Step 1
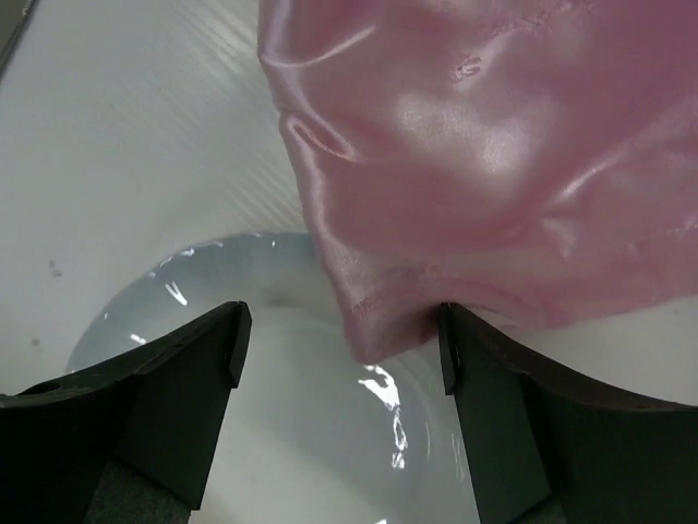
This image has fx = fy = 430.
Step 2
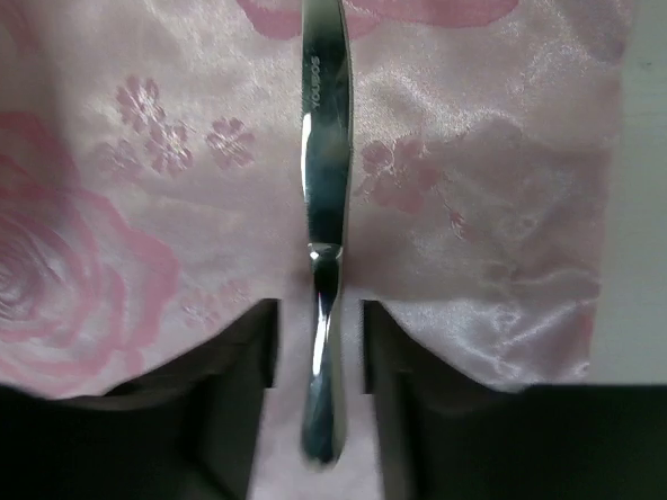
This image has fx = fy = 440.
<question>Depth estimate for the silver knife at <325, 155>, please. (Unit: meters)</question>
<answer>It's 0.15 metres away.</answer>
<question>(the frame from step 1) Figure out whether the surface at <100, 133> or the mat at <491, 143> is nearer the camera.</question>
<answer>It looks like the mat at <491, 143> is nearer.</answer>
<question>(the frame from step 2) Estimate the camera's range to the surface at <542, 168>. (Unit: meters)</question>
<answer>Looks like 0.14 metres.</answer>
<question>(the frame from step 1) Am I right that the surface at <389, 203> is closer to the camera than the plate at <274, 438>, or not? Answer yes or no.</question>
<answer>Yes</answer>
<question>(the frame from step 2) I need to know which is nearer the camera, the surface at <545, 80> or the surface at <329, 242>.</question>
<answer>The surface at <545, 80>, it seems.</answer>
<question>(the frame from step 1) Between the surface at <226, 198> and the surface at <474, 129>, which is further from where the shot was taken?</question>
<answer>That's the surface at <226, 198>.</answer>
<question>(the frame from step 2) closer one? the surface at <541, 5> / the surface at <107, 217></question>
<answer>I'd say the surface at <541, 5>.</answer>
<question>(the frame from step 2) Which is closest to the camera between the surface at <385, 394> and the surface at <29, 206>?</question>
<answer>It's the surface at <385, 394>.</answer>
